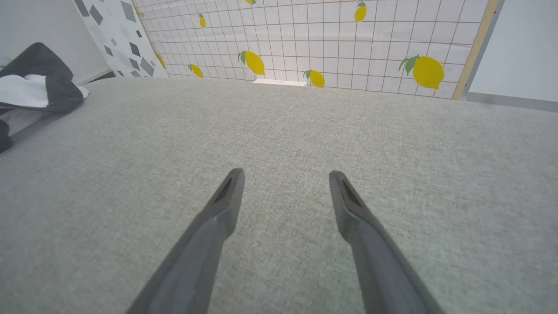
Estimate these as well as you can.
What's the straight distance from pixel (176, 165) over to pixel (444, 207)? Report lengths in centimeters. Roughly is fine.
A string stretched from pixel (176, 165) to pixel (444, 207) would measure 18 cm.
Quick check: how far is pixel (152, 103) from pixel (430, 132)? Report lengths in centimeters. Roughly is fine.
Going straight from pixel (152, 103) to pixel (430, 132) covers 31 cm.
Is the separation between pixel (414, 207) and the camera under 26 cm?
Yes.
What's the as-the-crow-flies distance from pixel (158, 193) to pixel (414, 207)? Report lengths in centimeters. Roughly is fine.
The straight-line distance between pixel (158, 193) and pixel (414, 207) is 16 cm.
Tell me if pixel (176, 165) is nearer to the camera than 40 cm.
Yes.
